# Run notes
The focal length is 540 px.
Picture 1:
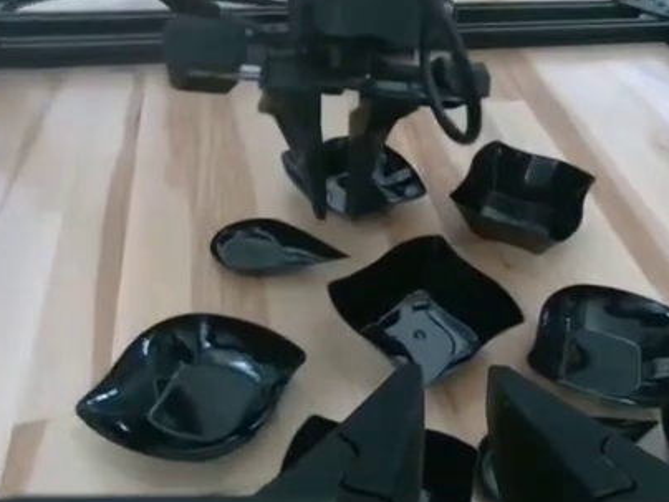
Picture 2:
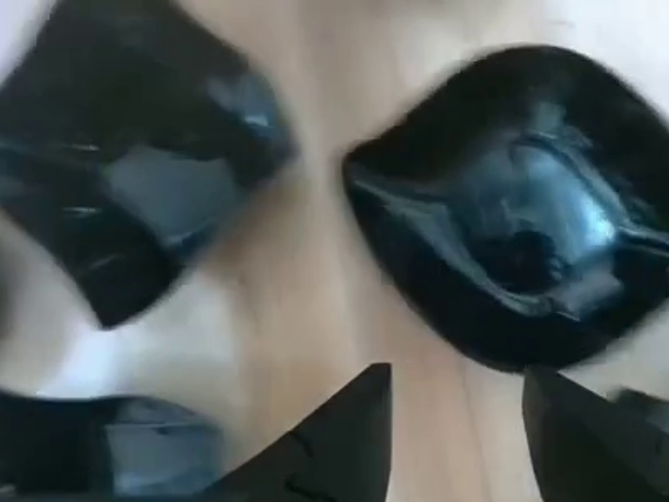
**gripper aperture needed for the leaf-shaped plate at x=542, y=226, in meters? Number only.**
0.085

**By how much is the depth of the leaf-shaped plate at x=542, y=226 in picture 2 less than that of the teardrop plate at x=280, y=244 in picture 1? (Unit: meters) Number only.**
0.218

